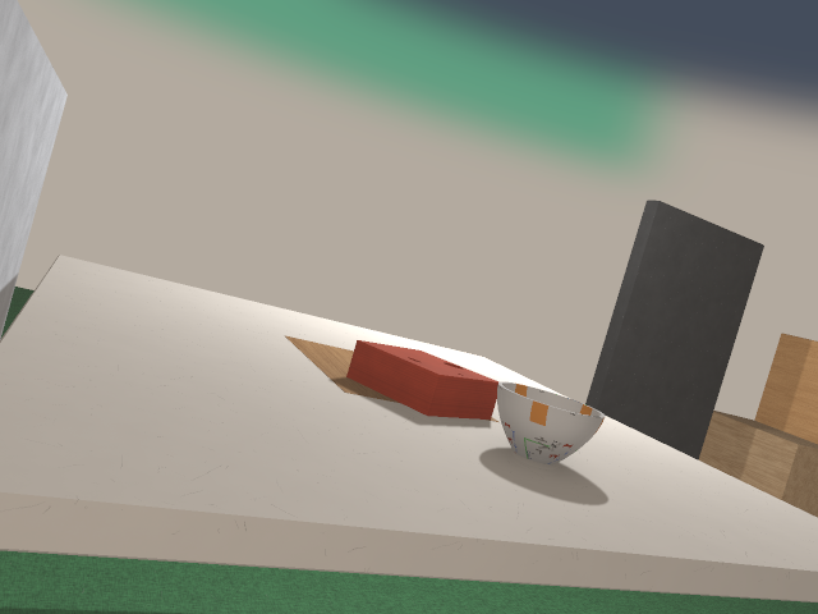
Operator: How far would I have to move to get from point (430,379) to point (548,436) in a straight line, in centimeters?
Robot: Approximately 17.2 centimetres
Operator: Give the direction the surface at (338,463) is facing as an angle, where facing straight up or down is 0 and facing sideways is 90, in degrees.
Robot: Approximately 0 degrees
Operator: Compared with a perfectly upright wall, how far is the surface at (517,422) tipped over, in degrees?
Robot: Approximately 28 degrees
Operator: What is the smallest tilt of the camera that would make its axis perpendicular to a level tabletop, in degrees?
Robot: Approximately 87 degrees
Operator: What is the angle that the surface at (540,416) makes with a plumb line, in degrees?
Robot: Approximately 16 degrees
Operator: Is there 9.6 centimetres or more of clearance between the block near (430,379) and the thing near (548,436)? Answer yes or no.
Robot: No
